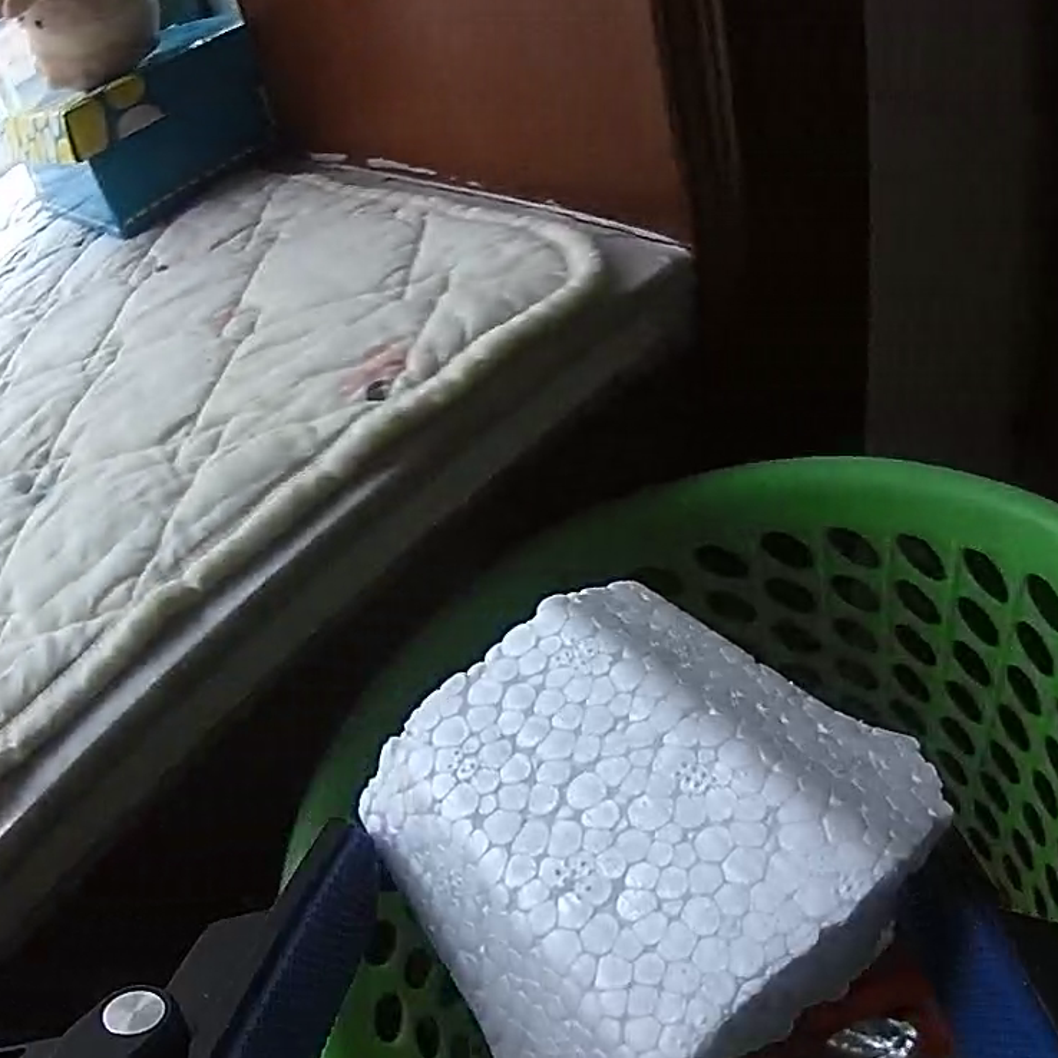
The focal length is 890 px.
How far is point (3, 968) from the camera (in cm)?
19.0
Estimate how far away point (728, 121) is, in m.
0.245
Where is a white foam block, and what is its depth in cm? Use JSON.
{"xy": [635, 840], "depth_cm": 9.9}
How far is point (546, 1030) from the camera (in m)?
0.092
